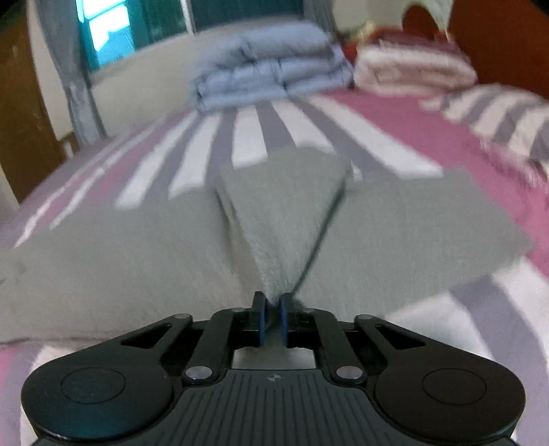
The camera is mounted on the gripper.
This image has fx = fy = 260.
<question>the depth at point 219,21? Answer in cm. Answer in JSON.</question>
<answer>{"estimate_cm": 117.8}</answer>
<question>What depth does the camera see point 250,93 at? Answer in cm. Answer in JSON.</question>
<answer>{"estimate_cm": 72.3}</answer>
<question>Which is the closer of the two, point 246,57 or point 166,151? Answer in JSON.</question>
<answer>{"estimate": "point 166,151"}</answer>
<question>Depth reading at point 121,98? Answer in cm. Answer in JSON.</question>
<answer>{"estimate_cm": 131.3}</answer>
